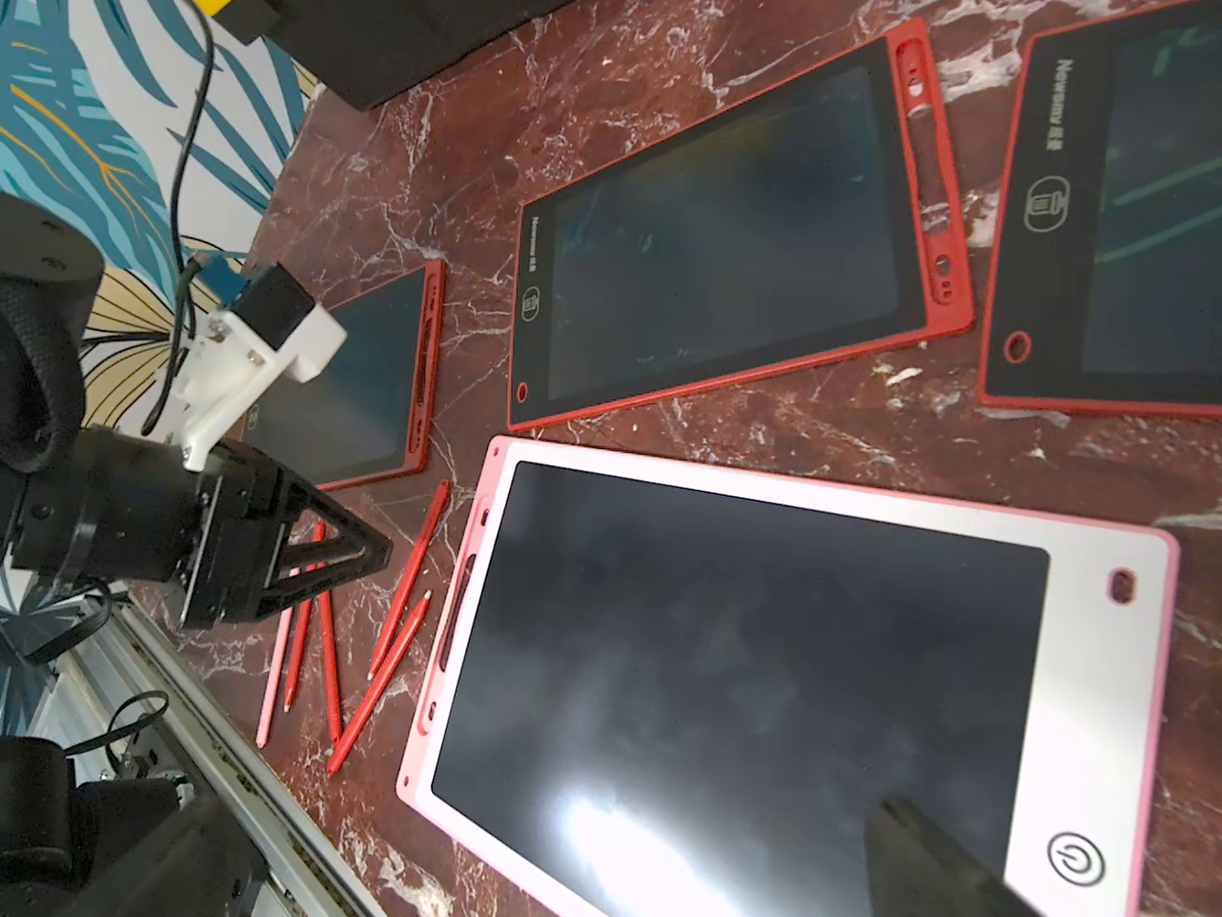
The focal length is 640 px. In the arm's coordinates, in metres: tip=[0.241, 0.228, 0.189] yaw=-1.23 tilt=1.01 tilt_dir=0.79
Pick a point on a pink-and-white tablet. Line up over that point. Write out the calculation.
Pink-and-white tablet: pixel (732, 652)
Spot straight below the gripper: (826, 790)
Gap right in the picture ~ -0.029 m
Gap up in the picture ~ 0.046 m
Picture right, in the arm's axes = (cos(yaw), sin(yaw)) = (cos(-1.23), sin(-1.23)) = (0.334, -0.942)
Picture up, in the arm's axes = (-sin(yaw), cos(yaw)) = (0.942, 0.334)
Move = gap right * picture right + gap up * picture up = -0.029 * (0.334, -0.942) + 0.046 * (0.942, 0.334) = (0.034, 0.043) m
Target = tip + move = (0.241, 0.228) + (0.034, 0.043) = (0.275, 0.271) m
Length of the move = sqrt(0.034**2 + 0.043**2) = 0.055 m
Already lined up (within 0.02 m)? 0.055 >= 0.02, so no
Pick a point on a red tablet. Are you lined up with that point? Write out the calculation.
Red tablet: pixel (763, 247)
Spot straight below the gripper: (826, 790)
Gap right in the picture ~ 0.008 m (measured in the arm's xy plane; from this camera angle, the point appears left of the landing spot)
Gap up in the picture ~ 0.215 m
Picture right, in the arm's axes = (cos(yaw), sin(yaw)) = (cos(-1.23), sin(-1.23)) = (0.334, -0.942)
Picture up, in the arm's axes = (-sin(yaw), cos(yaw)) = (0.942, 0.334)
Move = gap right * picture right + gap up * picture up = 0.008 * (0.334, -0.942) + 0.215 * (0.942, 0.334) = (0.205, 0.064) m
Target = tip + move = (0.241, 0.228) + (0.205, 0.064) = (0.446, 0.292) m
Length of the move = sqrt(0.205**2 + 0.064**2) = 0.215 m
Lined up (within 0.02 m)? 0.215 >= 0.02, so no
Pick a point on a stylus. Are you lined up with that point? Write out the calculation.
Stylus: pixel (401, 644)
Spot straight below the gripper: (826, 790)
Gap right in the picture ~ -0.221 m
Gap up in the picture ~ 0.065 m
Picture right, in the arm's axes = (cos(yaw), sin(yaw)) = (cos(-1.23), sin(-1.23)) = (0.334, -0.942)
Picture up, in the arm's axes = (-sin(yaw), cos(yaw)) = (0.942, 0.334)
Move = gap right * picture right + gap up * picture up = -0.221 * (0.334, -0.942) + 0.065 * (0.942, 0.334) = (-0.013, 0.230) m
Target = tip + move = (0.241, 0.228) + (-0.013, 0.230) = (0.228, 0.458) m
Length of the move = sqrt((-0.013)**2 + 0.230**2) = 0.230 m
Lined up (within 0.02 m)? 0.230 >= 0.02, so no
